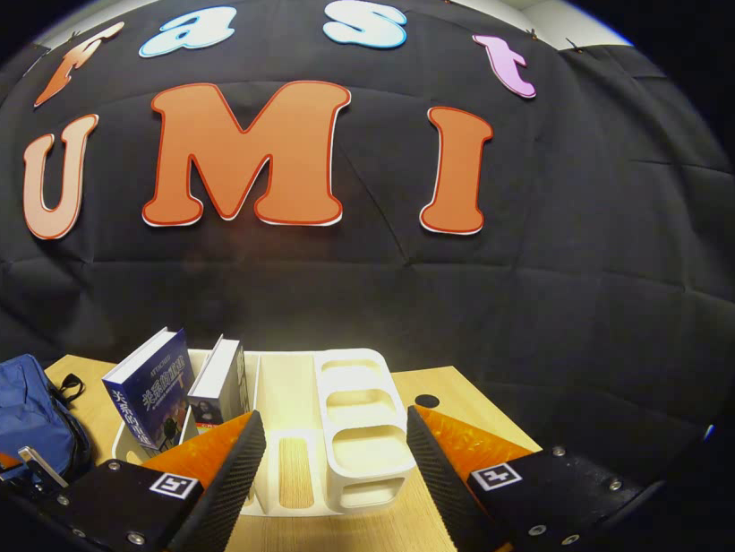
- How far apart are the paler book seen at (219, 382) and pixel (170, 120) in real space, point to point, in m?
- ~0.509 m
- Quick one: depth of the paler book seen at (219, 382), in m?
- ~0.237 m
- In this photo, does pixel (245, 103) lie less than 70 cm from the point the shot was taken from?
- yes
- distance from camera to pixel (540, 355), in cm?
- ~72.3 cm
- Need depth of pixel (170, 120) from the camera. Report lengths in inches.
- ~14.0 in
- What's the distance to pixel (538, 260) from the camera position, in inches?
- ~25.7 in
